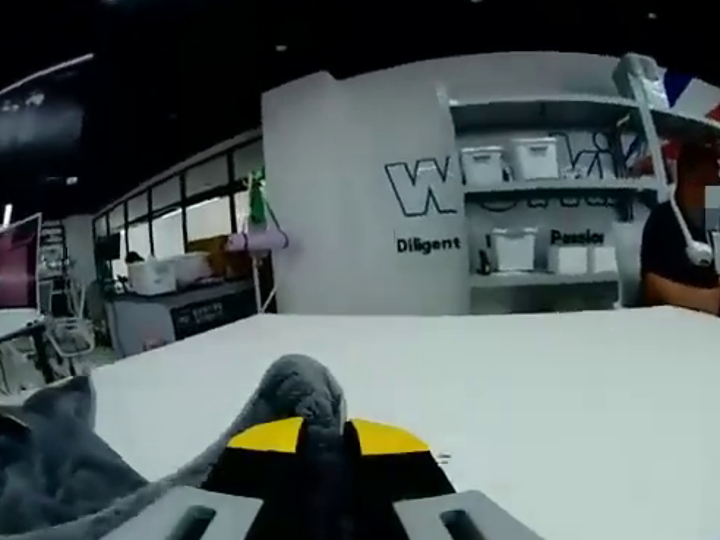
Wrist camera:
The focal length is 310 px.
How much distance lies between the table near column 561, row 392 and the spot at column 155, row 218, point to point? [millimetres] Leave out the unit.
5422
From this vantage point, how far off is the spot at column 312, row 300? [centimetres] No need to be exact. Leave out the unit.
281
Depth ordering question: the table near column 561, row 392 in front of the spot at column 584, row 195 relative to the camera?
yes
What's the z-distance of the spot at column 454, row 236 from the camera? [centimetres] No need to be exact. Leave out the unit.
241
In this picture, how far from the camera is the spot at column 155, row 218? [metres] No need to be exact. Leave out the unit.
4.24
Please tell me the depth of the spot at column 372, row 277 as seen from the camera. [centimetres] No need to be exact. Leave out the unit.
266
